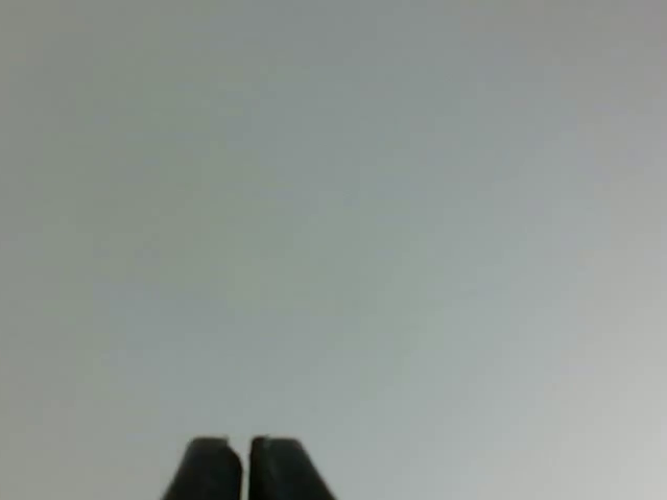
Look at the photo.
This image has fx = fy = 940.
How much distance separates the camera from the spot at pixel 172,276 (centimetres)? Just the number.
70.3
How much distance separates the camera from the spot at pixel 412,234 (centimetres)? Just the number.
75.2
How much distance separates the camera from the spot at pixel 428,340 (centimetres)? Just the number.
77.1
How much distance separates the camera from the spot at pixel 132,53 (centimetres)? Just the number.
66.9
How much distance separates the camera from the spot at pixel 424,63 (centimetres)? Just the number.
72.9
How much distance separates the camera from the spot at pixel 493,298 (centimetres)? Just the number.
77.8
